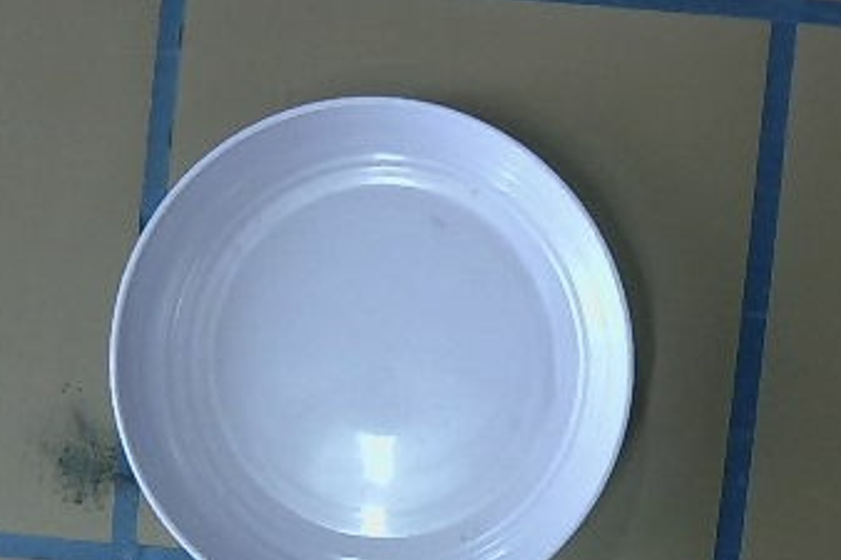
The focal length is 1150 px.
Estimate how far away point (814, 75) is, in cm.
44.2
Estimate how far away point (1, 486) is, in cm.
47.2
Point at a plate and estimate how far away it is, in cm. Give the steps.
Location: (374, 322)
Edge pixels: (110, 362), (630, 362)
Span in pixels = 630 - 110 = 520 px
Physical span: about 19.9 cm
Distance from the camera = focal length * physical span / span in pixels = 1150 * 19.9 / 520 = 44.0 cm
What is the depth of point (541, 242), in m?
0.445
